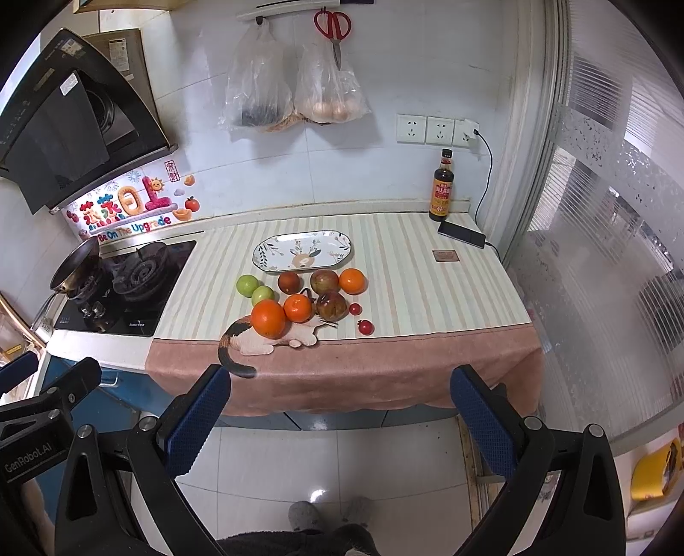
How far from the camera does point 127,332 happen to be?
0.589 metres

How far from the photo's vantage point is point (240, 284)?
62.7 cm

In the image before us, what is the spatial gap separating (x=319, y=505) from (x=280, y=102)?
144.8cm

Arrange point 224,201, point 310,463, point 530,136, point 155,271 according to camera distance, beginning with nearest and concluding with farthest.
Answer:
1. point 530,136
2. point 155,271
3. point 224,201
4. point 310,463

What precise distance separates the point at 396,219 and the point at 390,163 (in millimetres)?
189

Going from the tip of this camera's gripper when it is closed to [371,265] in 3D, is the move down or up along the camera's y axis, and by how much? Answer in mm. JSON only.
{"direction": "up", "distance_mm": 104}

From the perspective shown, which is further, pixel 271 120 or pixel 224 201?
pixel 224 201

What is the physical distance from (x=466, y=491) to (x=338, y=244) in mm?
1209

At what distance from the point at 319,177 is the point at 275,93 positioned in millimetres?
319

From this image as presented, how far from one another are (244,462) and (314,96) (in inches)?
55.91

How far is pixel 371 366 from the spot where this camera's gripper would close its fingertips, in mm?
406

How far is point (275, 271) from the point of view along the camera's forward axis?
68.1 centimetres

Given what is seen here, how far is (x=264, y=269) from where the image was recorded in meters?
0.691

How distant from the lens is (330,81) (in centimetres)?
47.6

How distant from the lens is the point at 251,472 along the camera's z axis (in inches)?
38.29

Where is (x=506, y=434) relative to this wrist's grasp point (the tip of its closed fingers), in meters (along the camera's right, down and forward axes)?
(0.051, 0.009, -0.067)

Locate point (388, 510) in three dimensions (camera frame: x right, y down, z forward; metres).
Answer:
(0.211, 0.956, 0.843)

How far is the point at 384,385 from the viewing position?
540mm

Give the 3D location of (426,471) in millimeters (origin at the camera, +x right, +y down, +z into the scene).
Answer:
(392, 818, 951)

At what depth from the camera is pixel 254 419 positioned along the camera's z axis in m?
0.892

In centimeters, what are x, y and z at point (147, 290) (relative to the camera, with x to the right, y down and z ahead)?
(-61.5, -0.2, 68.3)

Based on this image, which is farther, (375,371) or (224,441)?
(224,441)

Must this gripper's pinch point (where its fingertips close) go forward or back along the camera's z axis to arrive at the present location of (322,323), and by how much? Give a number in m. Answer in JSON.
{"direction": "forward", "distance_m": 0.461}

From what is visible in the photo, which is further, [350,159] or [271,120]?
[350,159]

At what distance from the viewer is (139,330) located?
1.942ft

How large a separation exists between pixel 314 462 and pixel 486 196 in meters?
1.272

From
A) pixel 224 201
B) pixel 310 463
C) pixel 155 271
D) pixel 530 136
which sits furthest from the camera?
pixel 310 463
